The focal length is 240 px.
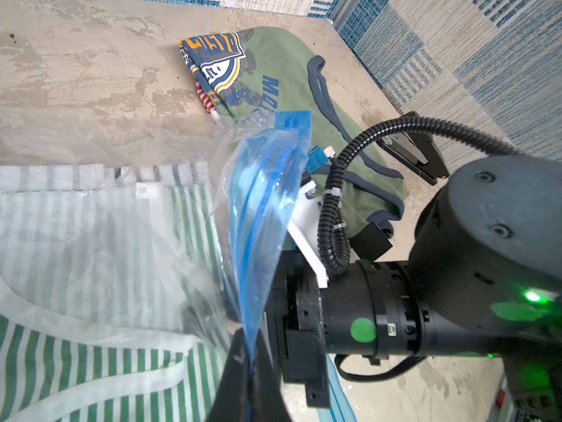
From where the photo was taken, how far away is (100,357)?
0.152 meters

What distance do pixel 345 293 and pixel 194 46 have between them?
315 mm

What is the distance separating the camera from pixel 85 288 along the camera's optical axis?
16.1cm

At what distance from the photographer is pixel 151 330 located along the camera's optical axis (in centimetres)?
17.0

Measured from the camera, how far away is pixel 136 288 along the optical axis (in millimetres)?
175

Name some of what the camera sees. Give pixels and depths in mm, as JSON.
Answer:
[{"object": "vacuum bag", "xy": [141, 153], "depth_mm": 236}, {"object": "table", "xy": [68, 74], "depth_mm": 229}]

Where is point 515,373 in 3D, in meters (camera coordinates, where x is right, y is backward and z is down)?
(0.129, -0.154, 0.085)

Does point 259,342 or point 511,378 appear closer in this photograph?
point 259,342

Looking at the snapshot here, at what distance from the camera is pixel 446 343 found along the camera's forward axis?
153mm

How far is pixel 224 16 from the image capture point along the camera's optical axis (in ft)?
1.360

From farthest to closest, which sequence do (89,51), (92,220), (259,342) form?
1. (89,51)
2. (92,220)
3. (259,342)

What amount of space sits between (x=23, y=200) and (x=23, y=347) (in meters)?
0.104

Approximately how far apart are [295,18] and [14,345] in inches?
26.43

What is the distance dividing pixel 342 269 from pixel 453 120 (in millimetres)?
556

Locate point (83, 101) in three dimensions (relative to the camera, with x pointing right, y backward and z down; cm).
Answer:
(-21.5, -22.6, -11.1)

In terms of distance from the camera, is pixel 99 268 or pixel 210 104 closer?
pixel 99 268

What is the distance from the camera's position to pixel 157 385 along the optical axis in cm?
16.3

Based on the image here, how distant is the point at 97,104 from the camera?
23.3cm
